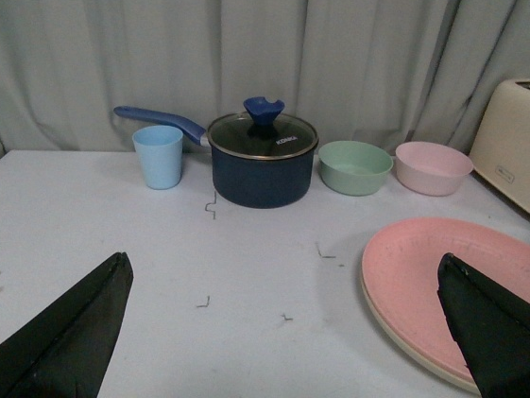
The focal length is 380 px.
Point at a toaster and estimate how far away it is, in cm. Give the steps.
Pixel: (508, 147)
Endpoints: (507, 80), (507, 197)
Apparent span = 197 - 80 = 117 px
Actual span: about 18.5 cm
Depth = focal length * actual span / apparent span = 380 * 18.5 / 117 = 60.1 cm
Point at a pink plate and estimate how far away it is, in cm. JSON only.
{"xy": [403, 255], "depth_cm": 46.0}
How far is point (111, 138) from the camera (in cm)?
67.3
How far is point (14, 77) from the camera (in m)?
0.601
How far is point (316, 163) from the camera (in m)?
0.685
